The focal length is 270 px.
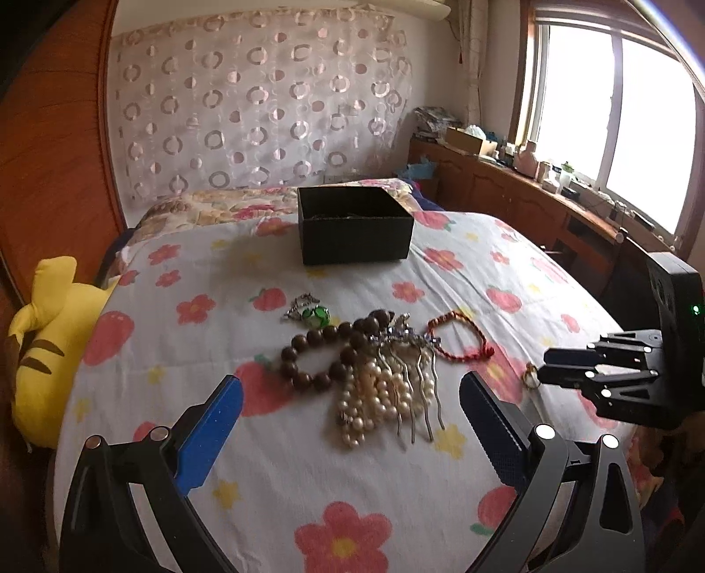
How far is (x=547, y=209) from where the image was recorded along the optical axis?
3.568 feet

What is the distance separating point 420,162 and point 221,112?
1.589 m

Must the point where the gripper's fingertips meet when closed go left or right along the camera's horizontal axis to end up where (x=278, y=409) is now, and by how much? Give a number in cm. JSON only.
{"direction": "left", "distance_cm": 5.1}

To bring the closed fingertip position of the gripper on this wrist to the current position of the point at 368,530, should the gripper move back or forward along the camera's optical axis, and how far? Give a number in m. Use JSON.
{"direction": "back", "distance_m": 0.018}

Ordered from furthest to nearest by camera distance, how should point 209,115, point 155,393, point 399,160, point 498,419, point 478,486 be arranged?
point 399,160 → point 209,115 → point 155,393 → point 478,486 → point 498,419

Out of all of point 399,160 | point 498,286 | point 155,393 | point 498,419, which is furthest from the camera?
point 399,160

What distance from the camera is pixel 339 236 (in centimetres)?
28.8

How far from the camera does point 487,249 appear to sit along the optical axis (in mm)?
384

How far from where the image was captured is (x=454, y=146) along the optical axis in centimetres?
163.1

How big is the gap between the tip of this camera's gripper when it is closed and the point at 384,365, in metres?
0.068

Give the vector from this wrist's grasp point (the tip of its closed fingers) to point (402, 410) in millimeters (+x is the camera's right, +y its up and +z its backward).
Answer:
(34, -38, -37)

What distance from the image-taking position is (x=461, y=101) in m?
1.677

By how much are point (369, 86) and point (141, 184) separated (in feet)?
6.241

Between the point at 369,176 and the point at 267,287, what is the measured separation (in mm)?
2121

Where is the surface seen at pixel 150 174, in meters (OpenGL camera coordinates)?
(-1.508, 0.938, -1.450)

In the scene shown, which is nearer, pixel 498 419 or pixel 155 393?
pixel 498 419

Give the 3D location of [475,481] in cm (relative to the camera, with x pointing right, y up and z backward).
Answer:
(8.1, -11.9, -13.5)

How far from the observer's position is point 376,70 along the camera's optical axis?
1524mm

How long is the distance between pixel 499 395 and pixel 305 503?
0.165 metres

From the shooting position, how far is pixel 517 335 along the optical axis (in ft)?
0.796

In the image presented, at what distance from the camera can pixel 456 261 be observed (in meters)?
0.344

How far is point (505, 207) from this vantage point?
136.3 centimetres

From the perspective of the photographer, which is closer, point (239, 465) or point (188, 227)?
point (239, 465)

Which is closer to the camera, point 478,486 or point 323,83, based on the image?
point 478,486

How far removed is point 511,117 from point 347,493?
2297 mm

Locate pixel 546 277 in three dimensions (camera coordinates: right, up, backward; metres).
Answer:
(0.301, 0.034, -0.340)

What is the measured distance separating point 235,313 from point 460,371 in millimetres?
208
